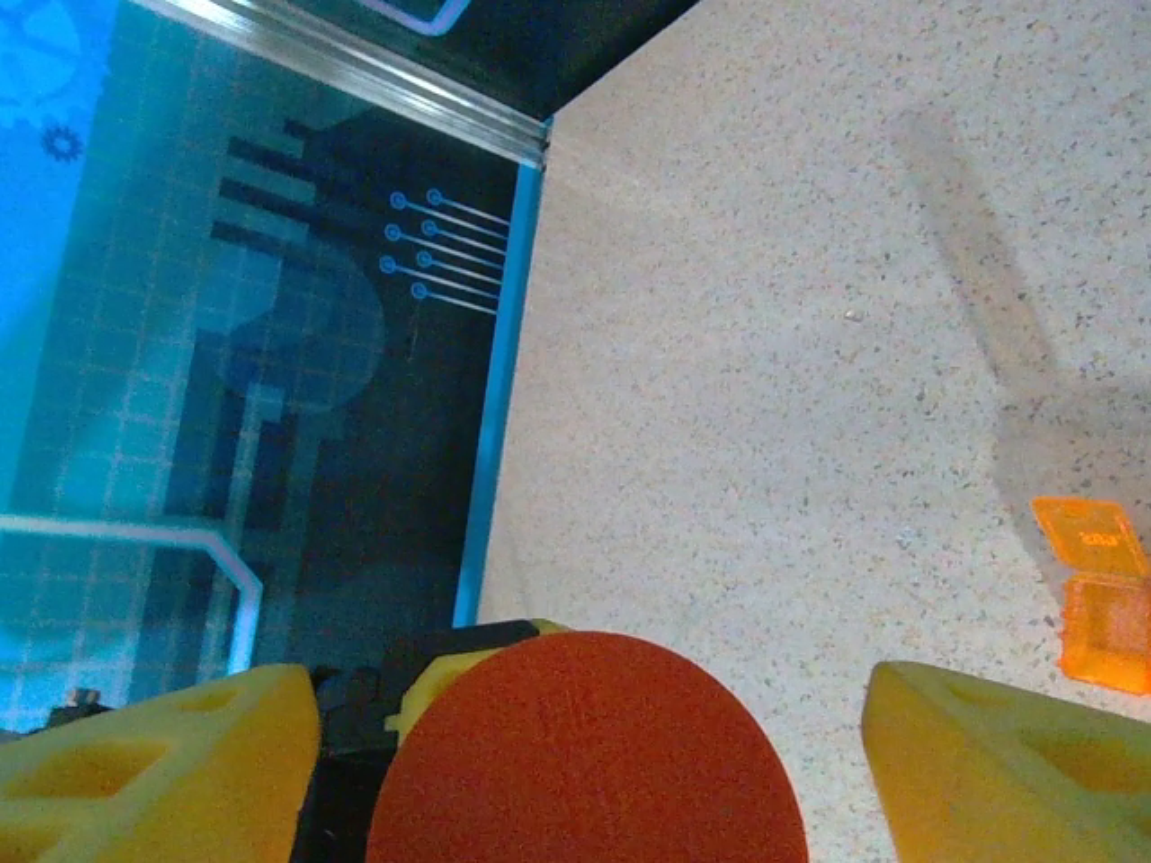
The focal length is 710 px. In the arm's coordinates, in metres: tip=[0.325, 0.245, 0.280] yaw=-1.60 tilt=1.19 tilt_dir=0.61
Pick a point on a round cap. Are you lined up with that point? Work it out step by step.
Round cap: pixel (585, 756)
Where the gripper would land if lowered vertically: (588, 700)
Gap right in the image ≈ 0.007 m
Gap up in the image ≈ -0.007 m
Image right, in the arm's axes = (cos(yaw), sin(yaw)) = (cos(-1.60), sin(-1.60)) = (-0.029, -1.000)
Image up, in the arm's axes = (-sin(yaw), cos(yaw)) = (1.000, -0.029)
Move = gap right × image right + gap up × image up = 0.007 × (-0.029, -1.000) + (-0.007) × (1.000, -0.029) = (-0.007, -0.007) m
New position = tip + move = (0.325, 0.245) + (-0.007, -0.007) = (0.318, 0.238) m
Length of the move = √((-0.007)² + (-0.007)²) = 0.010 m
Lined up (within 0.02 m)? 0.010 < 0.02, so yes
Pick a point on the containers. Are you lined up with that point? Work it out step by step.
Containers: pixel (1097, 610)
Where the gripper would land if lowered vertically: (588, 700)
Gap right in the image ≈ -0.030 m, ignoring height (the point only appears right of the landing spot because of the viewpoint)
Gap up in the image ≈ 0.034 m
Image right, in the arm's axes = (cos(yaw), sin(yaw)) = (cos(-1.60), sin(-1.60)) = (-0.029, -1.000)
Image up, in the arm's axes = (-sin(yaw), cos(yaw)) = (1.000, -0.029)
Move = gap right × image right + gap up × image up = -0.030 × (-0.029, -1.000) + 0.034 × (1.000, -0.029) = (0.035, 0.029) m
New position = tip + move = (0.325, 0.245) + (0.035, 0.029) = (0.360, 0.274) m
Length of the move = √(0.035² + 0.029²) = 0.045 m
Lined up (within 0.02 m)? 0.045 ≥ 0.02, so no
